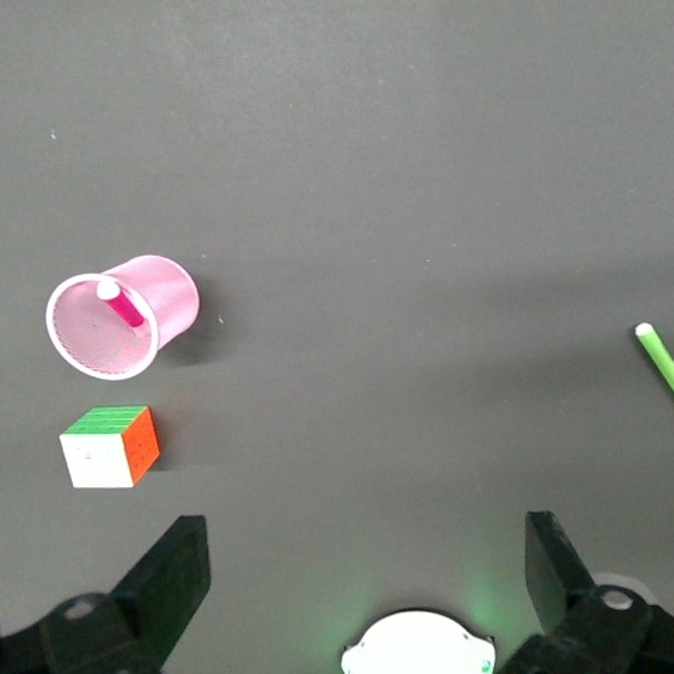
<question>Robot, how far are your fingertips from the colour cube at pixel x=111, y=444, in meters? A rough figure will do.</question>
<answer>roughly 0.44 m</answer>
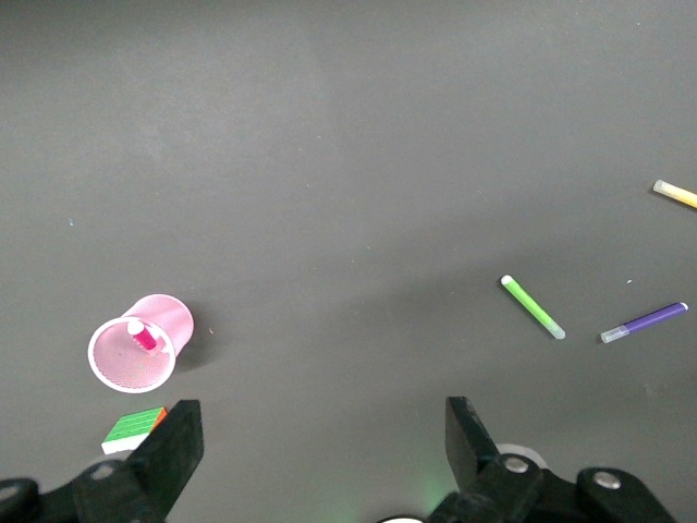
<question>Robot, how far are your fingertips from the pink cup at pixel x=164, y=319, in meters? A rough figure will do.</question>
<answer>roughly 0.38 m</answer>
